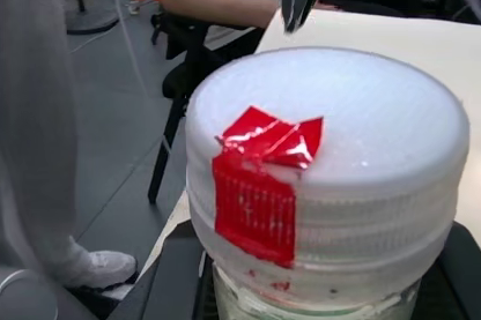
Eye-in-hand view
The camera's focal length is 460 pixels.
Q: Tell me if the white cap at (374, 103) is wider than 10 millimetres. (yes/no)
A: Yes.
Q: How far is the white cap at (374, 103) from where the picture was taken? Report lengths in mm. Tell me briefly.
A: Roughly 62 millimetres.
